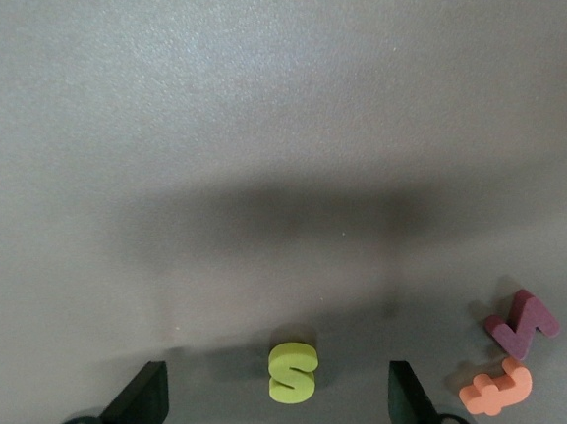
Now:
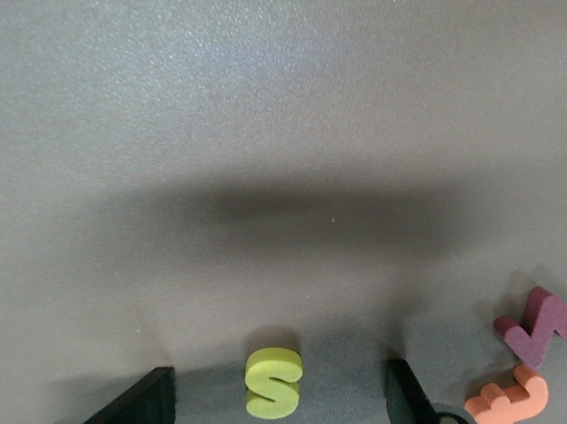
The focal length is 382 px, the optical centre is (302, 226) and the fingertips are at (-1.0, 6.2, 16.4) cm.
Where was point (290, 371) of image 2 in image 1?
[307, 363]
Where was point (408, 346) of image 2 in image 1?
[409, 341]
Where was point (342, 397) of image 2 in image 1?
[351, 386]
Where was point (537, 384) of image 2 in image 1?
[522, 374]
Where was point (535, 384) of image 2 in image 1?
[520, 374]
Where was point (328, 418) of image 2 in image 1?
[340, 404]
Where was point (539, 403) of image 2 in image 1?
[524, 391]
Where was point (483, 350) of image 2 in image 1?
[475, 345]
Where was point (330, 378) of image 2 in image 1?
[341, 368]
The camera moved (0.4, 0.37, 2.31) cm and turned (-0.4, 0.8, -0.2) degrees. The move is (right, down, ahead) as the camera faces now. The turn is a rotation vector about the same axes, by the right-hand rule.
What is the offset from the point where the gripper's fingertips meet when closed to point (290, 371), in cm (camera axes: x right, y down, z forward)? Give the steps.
Match in image 1: (307, 363)
Lens distortion: small
Corrected for the turn = (307, 363) rotated by (0.4, -0.8, 0.2) degrees = (301, 360)
Shift in x = 301 - 290 = 11 px
Pixels from centre = 301 - 302 = -1 px
Depth = (focal length × move right - pixels from centre × move ahead) / shift = (382 × 0.4 - (-1) × 2.31) / 11 = (152.8 - (-2.31)) / 11 = 155.11 / 11 = 14.1 cm
Right of the camera = (x - centre x) × depth / focal length = (290 - 302) × 14.1 / 382 = -0.4 cm
Down from the camera = (y - centre y) × depth / focal length = (371 - 226) × 14.1 / 382 = 5.4 cm
From the fingertips = (right, down, depth) - fingertips = (-0.4, 5.4, 14.1) - (-1.0, 6.2, 16.4) = (0.6, -0.8, -2.3) cm
Is that point where the fingertips would close? yes
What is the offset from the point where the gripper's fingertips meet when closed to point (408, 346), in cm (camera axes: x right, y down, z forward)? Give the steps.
Match in image 1: (409, 341)
Lens distortion: small
Corrected for the turn = (409, 341) rotated by (0.4, -0.8, 0.2) degrees = (403, 338)
Shift in y = 338 - 346 = -8 px, too small to triangulate
Depth ≈ 14.5 cm
Right of the camera = (x - centre x) × depth / focal length = (408 - 302) × 14.5 / 382 = 4.0 cm
Down from the camera = (y - centre y) × depth / focal length = (346 - 226) × 14.5 / 382 = 4.6 cm
From the fingertips = (right, down, depth) - fingertips = (4.0, 4.6, 14.5) - (-1.0, 6.2, 16.4) = (5.0, -1.6, -1.9) cm
Is that point where the fingertips would close? no
